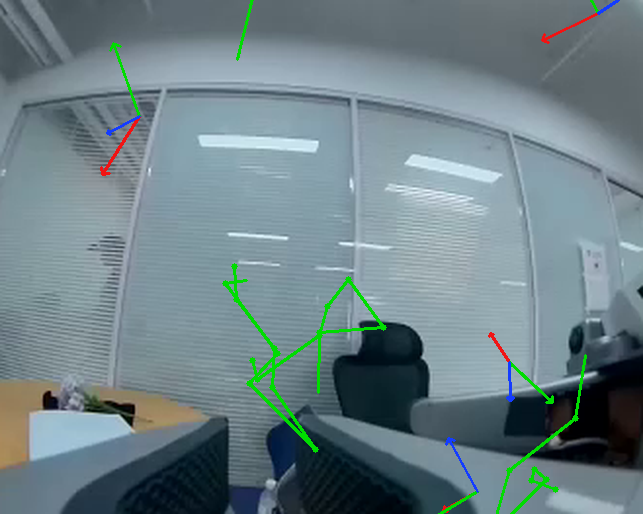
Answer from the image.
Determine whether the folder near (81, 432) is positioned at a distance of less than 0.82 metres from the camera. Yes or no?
Yes
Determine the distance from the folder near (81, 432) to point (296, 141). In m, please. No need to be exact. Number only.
1.5
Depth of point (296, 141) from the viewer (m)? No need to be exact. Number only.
1.5
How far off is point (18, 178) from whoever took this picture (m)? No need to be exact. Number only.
1.2
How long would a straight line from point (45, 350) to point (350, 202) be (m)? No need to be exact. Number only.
1.7
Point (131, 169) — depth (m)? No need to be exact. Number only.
1.3
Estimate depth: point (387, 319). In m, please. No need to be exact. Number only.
1.4
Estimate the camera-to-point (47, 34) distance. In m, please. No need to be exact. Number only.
1.1
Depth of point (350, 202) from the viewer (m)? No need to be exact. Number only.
1.5
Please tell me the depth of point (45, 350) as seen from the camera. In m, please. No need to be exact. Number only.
1.0
